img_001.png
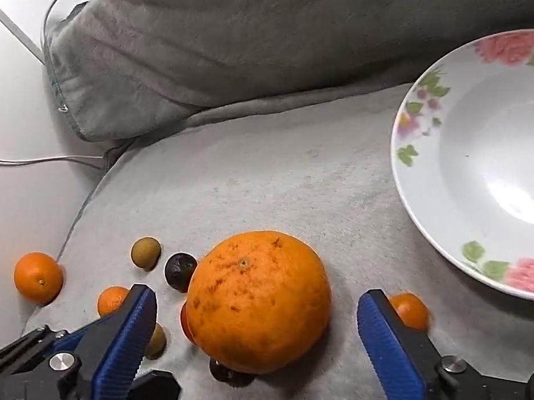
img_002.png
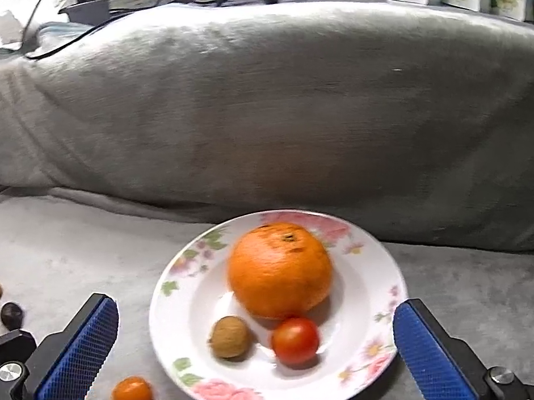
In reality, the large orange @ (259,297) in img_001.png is 72 mm wide.
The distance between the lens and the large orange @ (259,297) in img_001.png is 142 mm.
